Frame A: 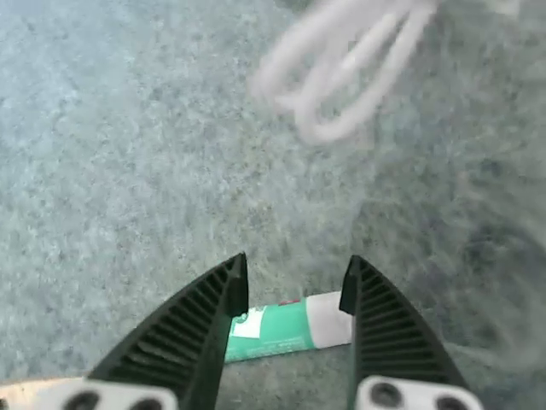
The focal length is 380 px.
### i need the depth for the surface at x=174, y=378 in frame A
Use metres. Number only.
0.082

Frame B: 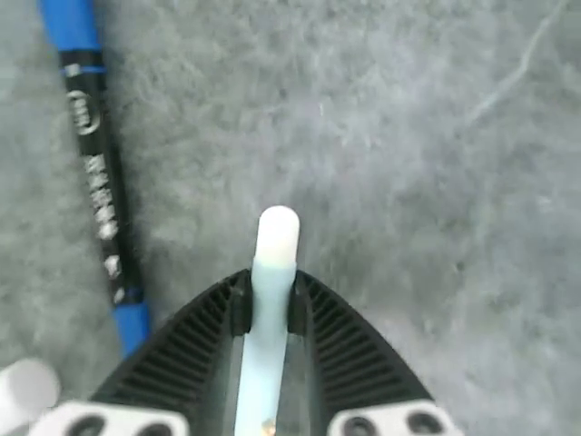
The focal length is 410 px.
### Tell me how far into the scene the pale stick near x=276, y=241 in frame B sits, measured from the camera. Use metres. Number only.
0.126

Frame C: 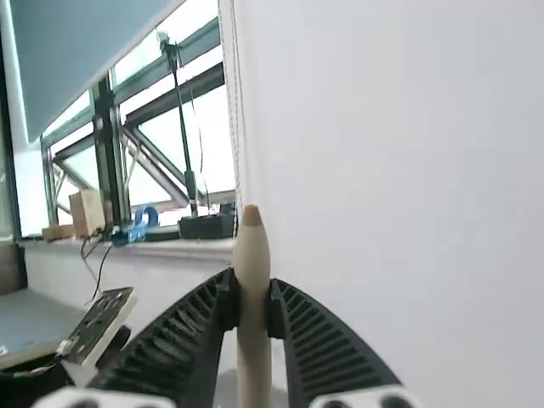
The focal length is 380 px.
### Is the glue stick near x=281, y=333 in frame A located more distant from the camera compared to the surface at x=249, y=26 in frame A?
No.

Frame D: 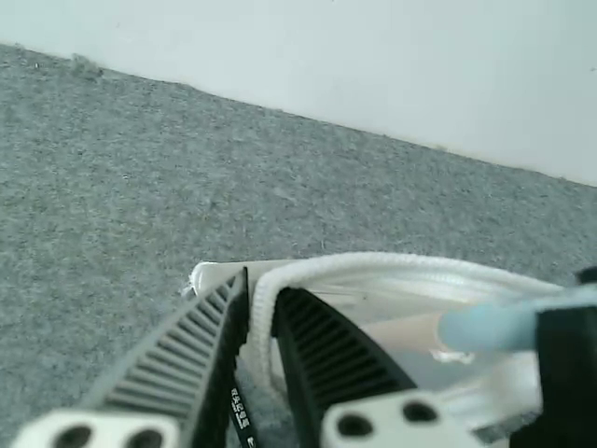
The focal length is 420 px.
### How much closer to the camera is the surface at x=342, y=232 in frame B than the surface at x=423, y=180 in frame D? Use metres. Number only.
0.377

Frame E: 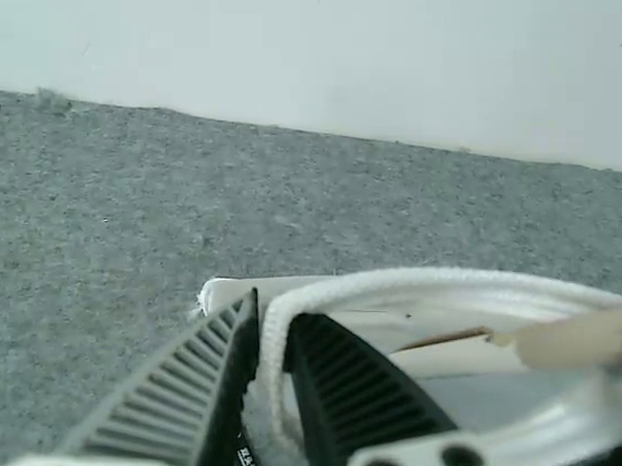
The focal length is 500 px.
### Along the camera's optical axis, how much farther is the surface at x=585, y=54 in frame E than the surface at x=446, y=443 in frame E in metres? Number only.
0.334

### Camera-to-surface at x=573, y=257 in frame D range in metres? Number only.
0.489

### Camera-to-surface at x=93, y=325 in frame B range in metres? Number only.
0.141

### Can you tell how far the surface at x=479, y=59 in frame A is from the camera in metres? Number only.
0.183

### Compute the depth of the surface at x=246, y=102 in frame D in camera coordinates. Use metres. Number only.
0.509

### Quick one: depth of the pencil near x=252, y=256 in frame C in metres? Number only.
0.123

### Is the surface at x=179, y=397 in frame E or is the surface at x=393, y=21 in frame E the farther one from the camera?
surface at x=393, y=21 in frame E

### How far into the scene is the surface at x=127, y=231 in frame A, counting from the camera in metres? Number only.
0.200

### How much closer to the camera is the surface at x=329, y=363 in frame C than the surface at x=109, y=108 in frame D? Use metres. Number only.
0.371

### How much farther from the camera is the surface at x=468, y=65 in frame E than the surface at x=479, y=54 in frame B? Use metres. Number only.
0.306

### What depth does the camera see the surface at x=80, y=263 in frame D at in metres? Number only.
0.353

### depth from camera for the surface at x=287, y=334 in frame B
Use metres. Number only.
0.129

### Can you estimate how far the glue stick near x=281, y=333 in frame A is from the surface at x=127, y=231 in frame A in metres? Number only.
0.100

